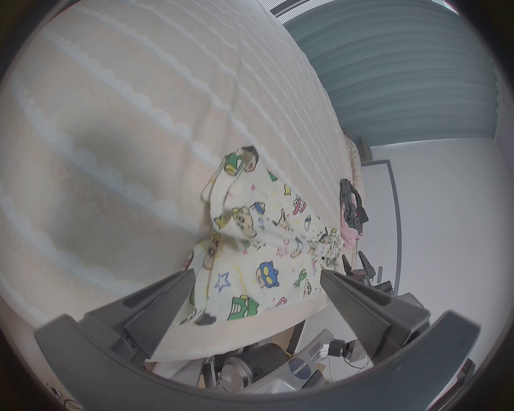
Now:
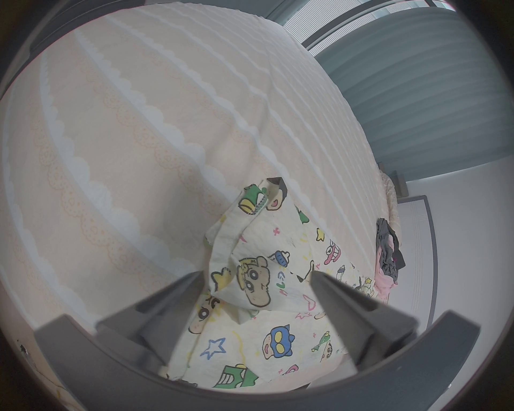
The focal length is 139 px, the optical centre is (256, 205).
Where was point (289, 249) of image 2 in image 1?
[264, 200]
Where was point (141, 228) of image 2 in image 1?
[153, 196]
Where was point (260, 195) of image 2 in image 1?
[239, 160]
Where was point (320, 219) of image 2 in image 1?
[287, 178]
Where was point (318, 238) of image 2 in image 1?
[286, 193]
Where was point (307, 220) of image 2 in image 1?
[275, 178]
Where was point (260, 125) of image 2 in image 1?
[232, 101]
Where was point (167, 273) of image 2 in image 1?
[179, 228]
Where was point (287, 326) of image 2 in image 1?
[271, 262]
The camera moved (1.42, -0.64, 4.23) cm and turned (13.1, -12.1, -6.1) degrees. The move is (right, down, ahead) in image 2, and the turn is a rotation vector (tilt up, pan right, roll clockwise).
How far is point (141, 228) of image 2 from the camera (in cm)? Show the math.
In image 1: (153, 196)
Lens distortion: too large to triangulate
Depth by eye ≈ 7.9 cm
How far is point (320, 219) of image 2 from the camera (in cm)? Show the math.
In image 1: (287, 178)
Lens distortion: small
With the camera's turn undone = (287, 178) rotated by (-13.1, 12.1, 6.1) degrees = (320, 215)
Disparity in y = 215 - 219 = -4 px, too small to triangulate
Depth by eye ≈ 21.5 cm
